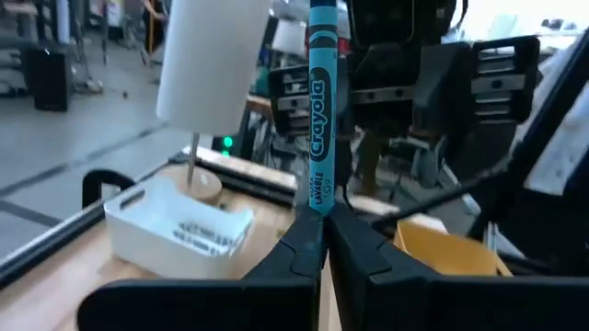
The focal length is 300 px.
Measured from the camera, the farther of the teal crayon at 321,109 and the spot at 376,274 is the teal crayon at 321,109.
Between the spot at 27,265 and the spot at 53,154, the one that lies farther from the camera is the spot at 53,154.
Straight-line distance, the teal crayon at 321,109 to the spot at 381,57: 151mm.
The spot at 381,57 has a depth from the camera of 221mm.
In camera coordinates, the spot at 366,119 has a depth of 236mm.
